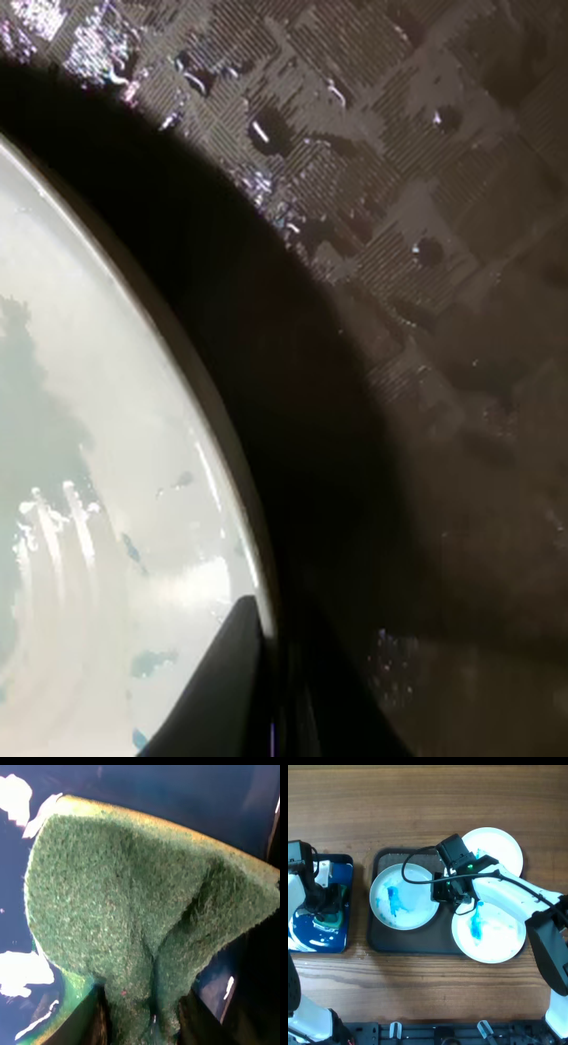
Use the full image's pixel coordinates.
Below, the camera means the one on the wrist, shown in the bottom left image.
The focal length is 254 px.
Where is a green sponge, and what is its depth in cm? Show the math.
Position in the image: (143, 913)
Edges: (38, 830), (207, 965)
Span in pixels = sqrt((207 - 38)^2 + (965 - 830)^2) = 216 px
Actual span: about 6.9 cm
Distance = focal length * actual span / span in pixels = 254 * 6.9 / 216 = 8.1 cm
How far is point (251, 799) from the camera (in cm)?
8.4
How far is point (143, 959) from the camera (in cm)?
8.4
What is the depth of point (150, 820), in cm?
7.6
